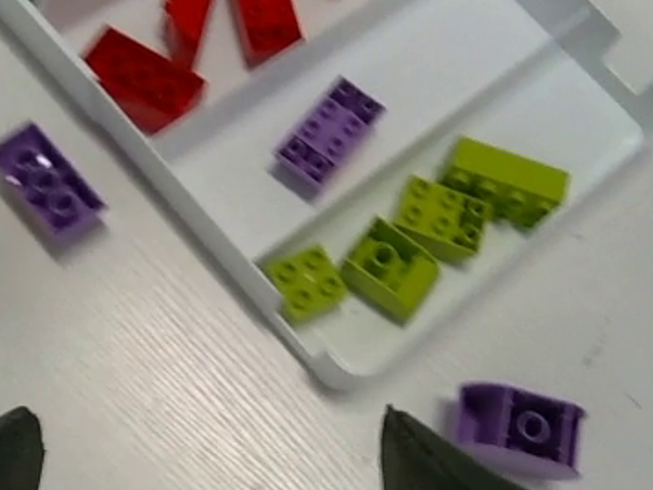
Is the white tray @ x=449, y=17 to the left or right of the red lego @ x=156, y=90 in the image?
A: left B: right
B
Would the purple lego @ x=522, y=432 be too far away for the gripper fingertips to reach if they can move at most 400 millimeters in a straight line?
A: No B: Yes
A
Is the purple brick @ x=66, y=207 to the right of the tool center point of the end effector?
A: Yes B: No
B
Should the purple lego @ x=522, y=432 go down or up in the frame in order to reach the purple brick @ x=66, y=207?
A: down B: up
B
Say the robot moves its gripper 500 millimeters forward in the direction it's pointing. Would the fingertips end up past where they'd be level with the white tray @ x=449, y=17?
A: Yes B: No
A
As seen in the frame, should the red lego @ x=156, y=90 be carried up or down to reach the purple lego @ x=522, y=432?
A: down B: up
A
